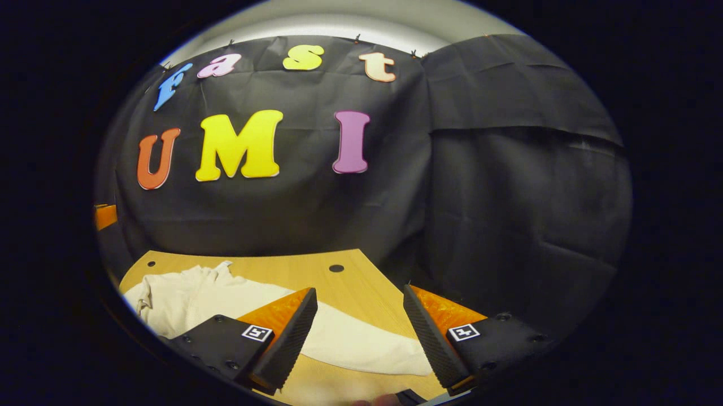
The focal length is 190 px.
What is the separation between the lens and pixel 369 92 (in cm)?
75.6

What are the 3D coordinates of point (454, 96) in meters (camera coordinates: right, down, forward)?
(0.487, -0.663, 0.689)

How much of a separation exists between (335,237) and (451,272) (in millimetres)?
567

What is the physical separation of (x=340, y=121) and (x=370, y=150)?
0.206m

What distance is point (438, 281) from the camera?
761 mm

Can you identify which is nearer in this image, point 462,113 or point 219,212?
point 219,212

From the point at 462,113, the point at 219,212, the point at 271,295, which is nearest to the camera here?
the point at 271,295

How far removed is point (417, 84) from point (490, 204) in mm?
899

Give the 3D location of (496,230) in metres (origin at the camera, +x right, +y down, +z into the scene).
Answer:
(0.524, 0.104, 0.560)

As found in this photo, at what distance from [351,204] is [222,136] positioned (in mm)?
670

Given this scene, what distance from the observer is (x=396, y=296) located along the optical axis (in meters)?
0.454

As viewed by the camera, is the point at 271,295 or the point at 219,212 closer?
the point at 271,295

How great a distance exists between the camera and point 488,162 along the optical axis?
0.591 meters

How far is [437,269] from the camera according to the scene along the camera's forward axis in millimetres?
780

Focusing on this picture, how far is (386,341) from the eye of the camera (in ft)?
0.920

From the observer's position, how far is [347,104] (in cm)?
72.4

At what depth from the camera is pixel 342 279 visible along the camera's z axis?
0.542 metres

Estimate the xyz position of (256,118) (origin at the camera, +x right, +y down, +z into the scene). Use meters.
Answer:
(-0.436, -0.418, 0.565)

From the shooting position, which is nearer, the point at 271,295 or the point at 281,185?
the point at 271,295

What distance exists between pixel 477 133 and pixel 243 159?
3.243 feet

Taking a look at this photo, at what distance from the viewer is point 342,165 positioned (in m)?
0.747

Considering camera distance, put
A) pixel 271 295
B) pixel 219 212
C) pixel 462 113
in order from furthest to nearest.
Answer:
pixel 462 113 → pixel 219 212 → pixel 271 295

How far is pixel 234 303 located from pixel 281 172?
0.549m
